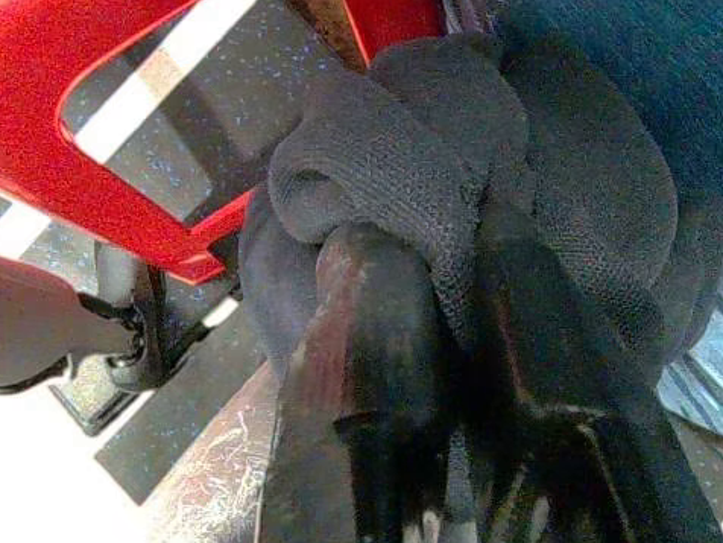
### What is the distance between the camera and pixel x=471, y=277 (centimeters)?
7.5 cm, roughly.

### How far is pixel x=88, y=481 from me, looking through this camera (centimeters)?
Roughly 73.3 cm.

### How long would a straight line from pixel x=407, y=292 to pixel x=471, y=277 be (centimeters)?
Around 1.0 cm, point to point.

